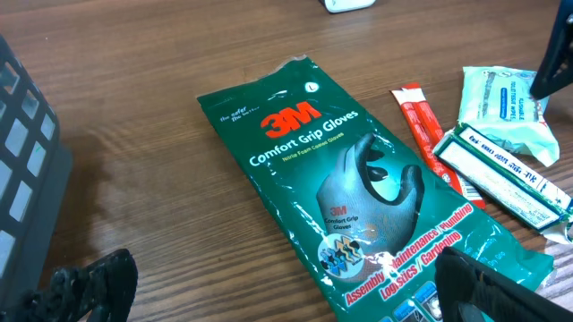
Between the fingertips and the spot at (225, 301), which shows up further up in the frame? The fingertips.
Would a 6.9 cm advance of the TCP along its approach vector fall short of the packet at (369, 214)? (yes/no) Yes.
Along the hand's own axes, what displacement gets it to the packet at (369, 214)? Right: 6.1 cm, then down: 5.8 cm, then forward: 10.7 cm.
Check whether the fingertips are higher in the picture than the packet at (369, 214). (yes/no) No.
